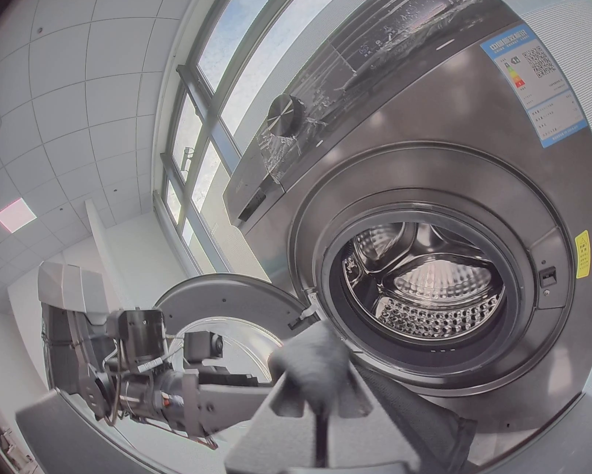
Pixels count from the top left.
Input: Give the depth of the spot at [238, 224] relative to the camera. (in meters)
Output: About 0.454 meters.
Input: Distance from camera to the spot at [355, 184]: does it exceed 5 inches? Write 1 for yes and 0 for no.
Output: 1
